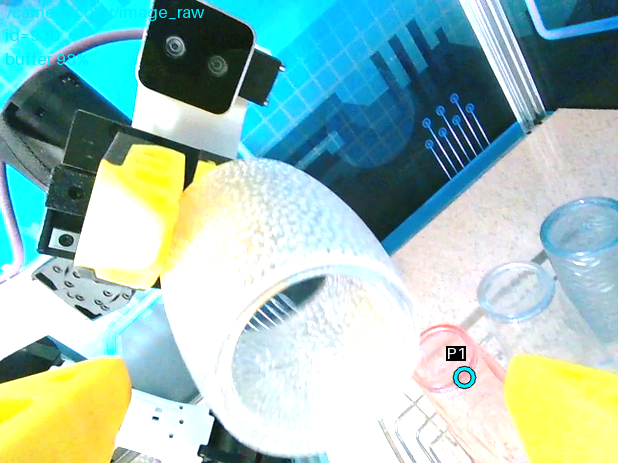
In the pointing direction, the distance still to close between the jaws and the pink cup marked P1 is 144 mm.
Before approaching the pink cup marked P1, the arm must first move 117 mm right and 155 mm down.
